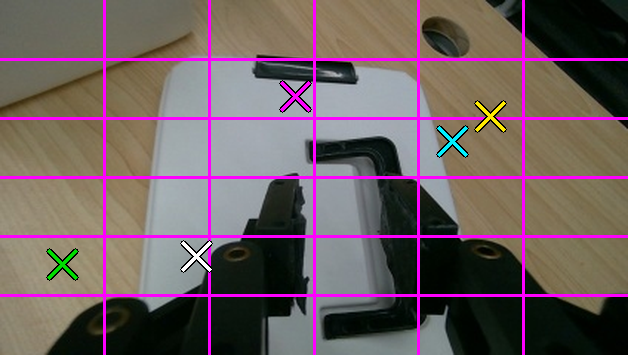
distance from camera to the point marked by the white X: 16 cm
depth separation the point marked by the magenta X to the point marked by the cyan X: 5 cm
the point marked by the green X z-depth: 17 cm
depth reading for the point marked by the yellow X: 28 cm
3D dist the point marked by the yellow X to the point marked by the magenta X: 18 cm
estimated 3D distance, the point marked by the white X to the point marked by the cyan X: 21 cm
